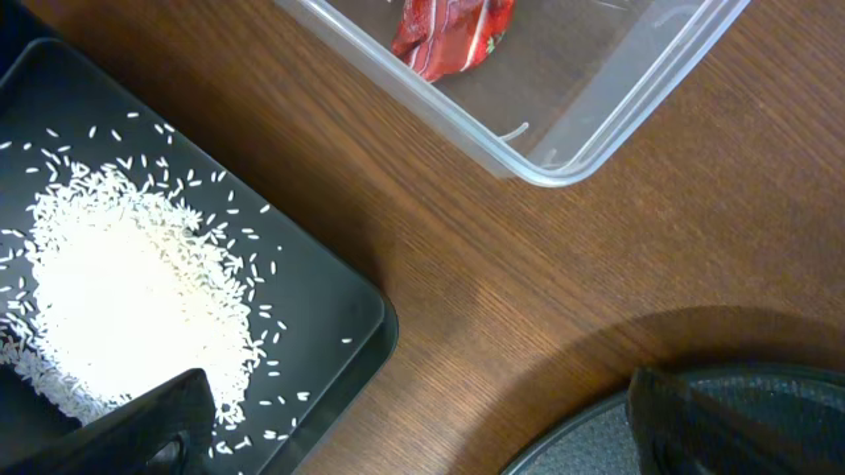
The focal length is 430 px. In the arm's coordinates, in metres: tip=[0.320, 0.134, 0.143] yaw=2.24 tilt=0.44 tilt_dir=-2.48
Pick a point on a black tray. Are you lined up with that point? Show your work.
Black tray: at (60, 94)
Going straight down, the gripper lands at: (421, 292)
Error right in the picture ≈ -0.202 m
Error up in the picture ≈ 0.109 m
Picture right, in the arm's axes = (cos(yaw), sin(yaw)) = (cos(2.24), sin(2.24)) = (-0.620, 0.784)
Picture up, in the arm's axes = (-sin(yaw), cos(yaw)) = (-0.784, -0.620)
Move = error right × picture right + error up × picture up = -0.202 × (-0.620, 0.784) + 0.109 × (-0.784, -0.620) = (0.040, -0.226) m
Target = tip + move = (0.320, 0.134) + (0.040, -0.226) = (0.360, -0.092) m
Distance to move = √(0.040² + (-0.226)²) = 0.230 m
Lined up (within 0.02 m)? 0.230 ≥ 0.02, so no
